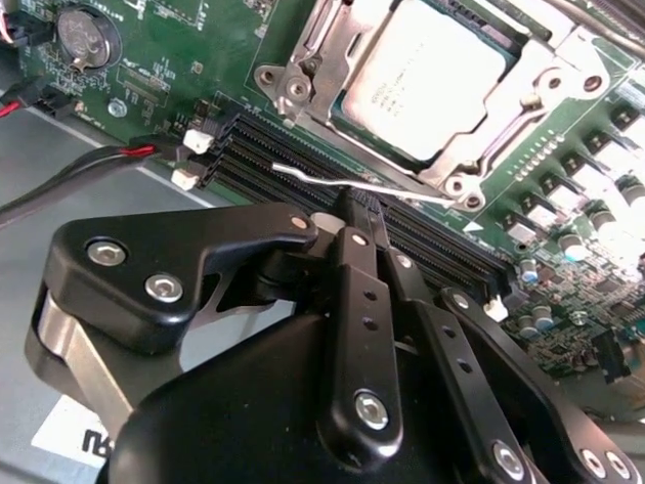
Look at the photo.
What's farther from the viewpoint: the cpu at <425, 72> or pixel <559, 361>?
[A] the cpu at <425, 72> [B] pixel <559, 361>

B

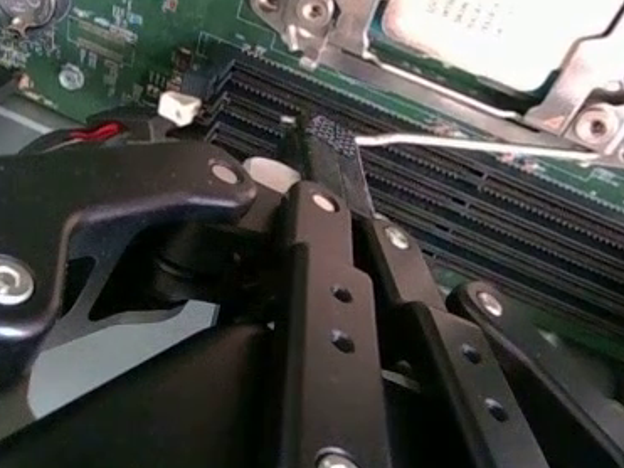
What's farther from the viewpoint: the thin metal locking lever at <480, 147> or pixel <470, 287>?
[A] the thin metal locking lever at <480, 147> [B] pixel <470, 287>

A

